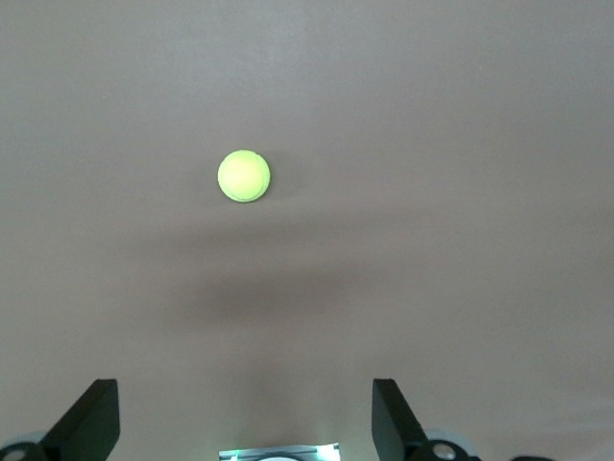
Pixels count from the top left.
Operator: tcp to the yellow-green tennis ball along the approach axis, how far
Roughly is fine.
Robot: 15 inches
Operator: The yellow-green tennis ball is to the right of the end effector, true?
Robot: no
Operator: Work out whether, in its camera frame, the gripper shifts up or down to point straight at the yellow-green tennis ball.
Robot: up
